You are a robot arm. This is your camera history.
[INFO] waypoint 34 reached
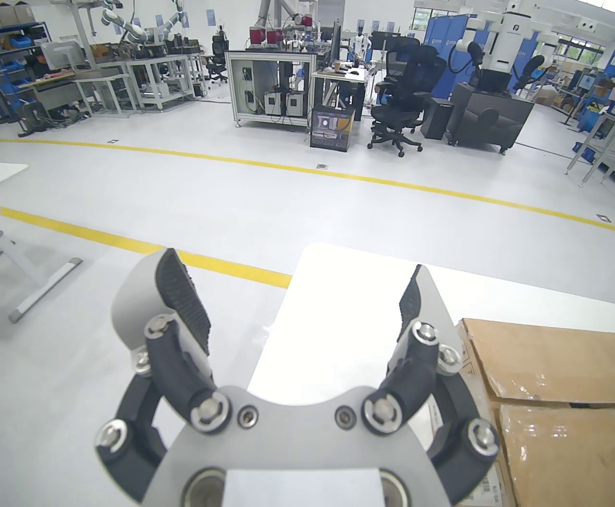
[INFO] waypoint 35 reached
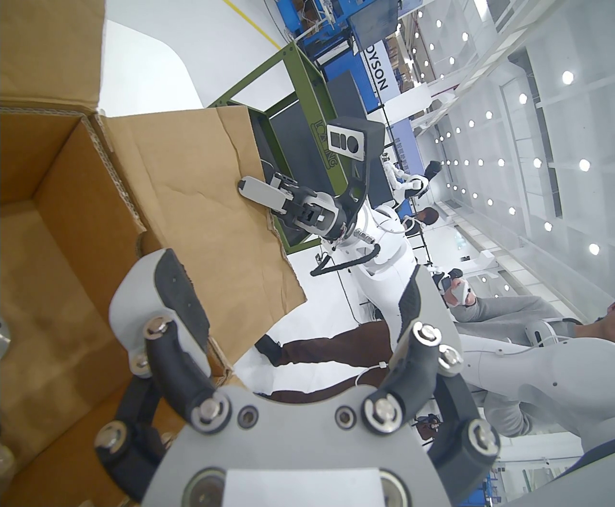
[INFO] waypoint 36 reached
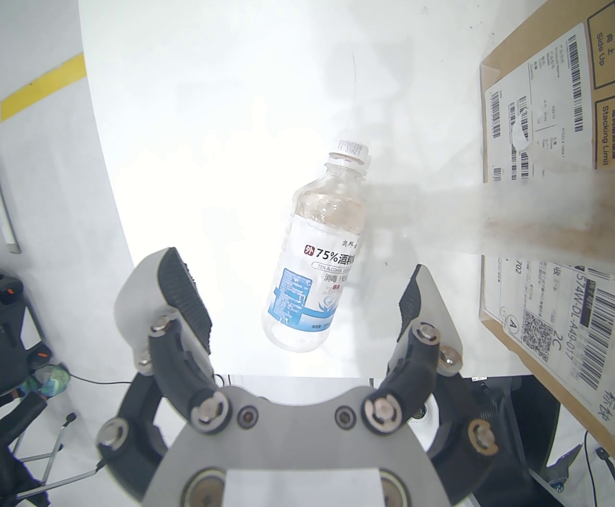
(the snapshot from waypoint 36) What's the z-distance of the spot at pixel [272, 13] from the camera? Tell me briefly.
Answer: Around 19 centimeters.
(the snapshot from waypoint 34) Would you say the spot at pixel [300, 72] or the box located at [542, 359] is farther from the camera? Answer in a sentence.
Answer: It would be the spot at pixel [300, 72].
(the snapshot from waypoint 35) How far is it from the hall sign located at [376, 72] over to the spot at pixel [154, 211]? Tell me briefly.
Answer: Estimated: 621 centimeters.
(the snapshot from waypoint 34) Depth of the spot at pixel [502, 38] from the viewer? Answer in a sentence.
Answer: Its depth is about 238 centimeters.
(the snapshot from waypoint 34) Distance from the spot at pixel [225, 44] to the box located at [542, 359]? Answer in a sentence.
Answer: I get 697 centimeters.
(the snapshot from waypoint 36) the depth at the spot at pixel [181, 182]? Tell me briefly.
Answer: 24 centimeters.
